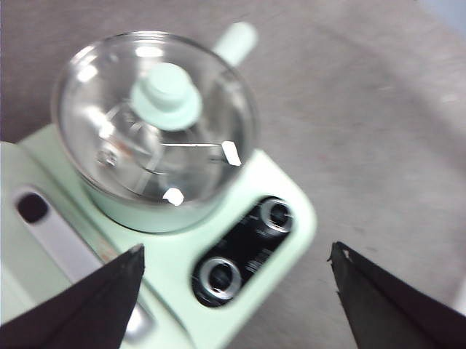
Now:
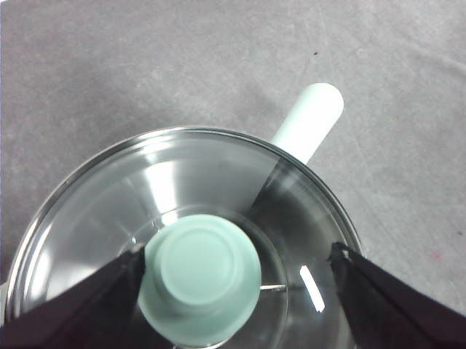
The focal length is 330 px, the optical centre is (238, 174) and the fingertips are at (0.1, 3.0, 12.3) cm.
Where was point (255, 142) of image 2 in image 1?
[198, 48]
